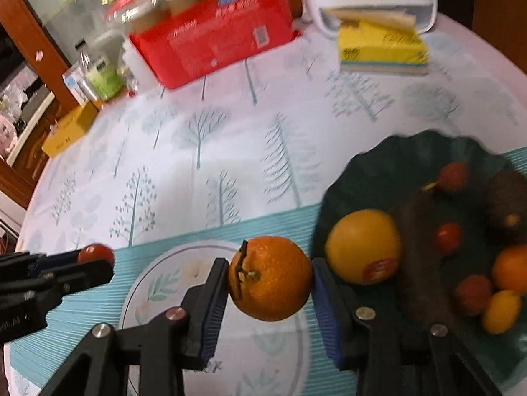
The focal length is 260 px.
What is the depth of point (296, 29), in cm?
46.2
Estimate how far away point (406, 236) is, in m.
0.160
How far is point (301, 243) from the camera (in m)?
0.220
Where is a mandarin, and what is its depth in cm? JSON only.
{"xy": [271, 279], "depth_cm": 10.1}
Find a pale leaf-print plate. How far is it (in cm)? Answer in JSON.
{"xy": [151, 287], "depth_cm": 23.5}
